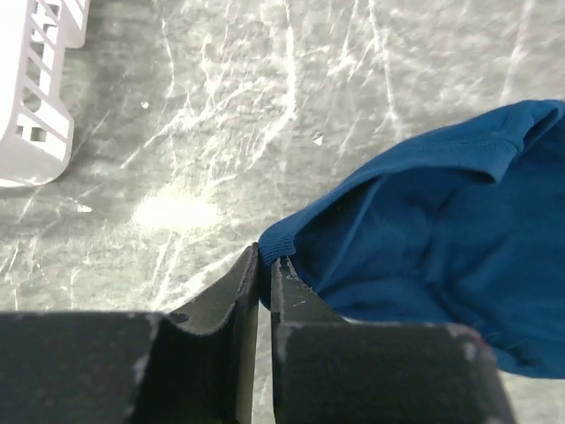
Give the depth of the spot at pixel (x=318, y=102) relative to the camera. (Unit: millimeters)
365 mm.
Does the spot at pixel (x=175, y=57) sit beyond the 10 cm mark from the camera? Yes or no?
Yes.
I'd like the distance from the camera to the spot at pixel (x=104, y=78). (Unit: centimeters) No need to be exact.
34 cm.
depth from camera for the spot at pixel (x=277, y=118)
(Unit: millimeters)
357 mm.
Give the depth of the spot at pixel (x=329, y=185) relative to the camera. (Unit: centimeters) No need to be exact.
36 cm.
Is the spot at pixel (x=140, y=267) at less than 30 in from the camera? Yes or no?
Yes.
